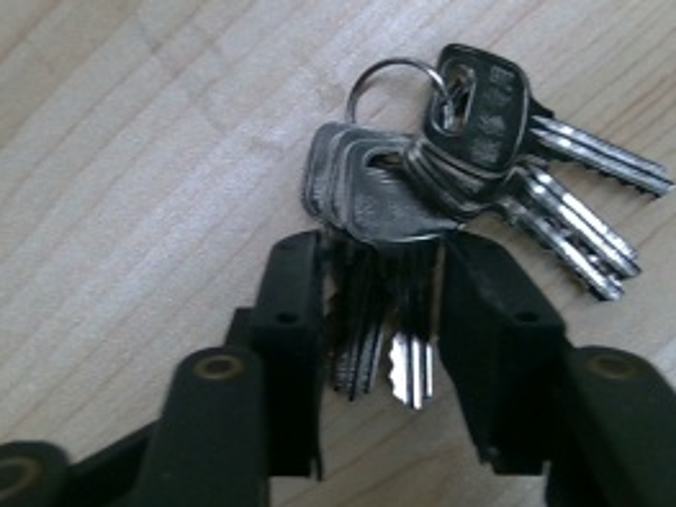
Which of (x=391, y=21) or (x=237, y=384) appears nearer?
(x=237, y=384)

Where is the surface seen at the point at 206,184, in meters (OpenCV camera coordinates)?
(-0.026, -0.014, 0.110)

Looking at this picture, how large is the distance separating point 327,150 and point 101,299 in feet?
0.179

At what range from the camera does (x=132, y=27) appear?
10.7 centimetres

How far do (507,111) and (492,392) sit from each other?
0.167 feet

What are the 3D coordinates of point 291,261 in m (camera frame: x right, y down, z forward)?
(-0.007, 0.001, 0.086)

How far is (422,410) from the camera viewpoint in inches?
4.44

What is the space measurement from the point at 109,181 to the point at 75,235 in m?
0.013

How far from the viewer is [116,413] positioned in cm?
11.3

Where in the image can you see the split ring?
(397,75)

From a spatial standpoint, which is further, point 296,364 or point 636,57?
point 636,57

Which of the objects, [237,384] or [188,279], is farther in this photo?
[188,279]

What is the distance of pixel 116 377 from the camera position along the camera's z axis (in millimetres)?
112

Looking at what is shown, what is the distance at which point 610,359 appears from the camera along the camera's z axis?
0.072 metres

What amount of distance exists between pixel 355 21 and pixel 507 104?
33mm

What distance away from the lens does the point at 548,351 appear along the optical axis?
0.237 ft

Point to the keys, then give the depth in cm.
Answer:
(425, 181), 8.9 cm

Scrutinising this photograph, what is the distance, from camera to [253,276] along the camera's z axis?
11.1 cm

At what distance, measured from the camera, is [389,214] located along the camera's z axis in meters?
0.090
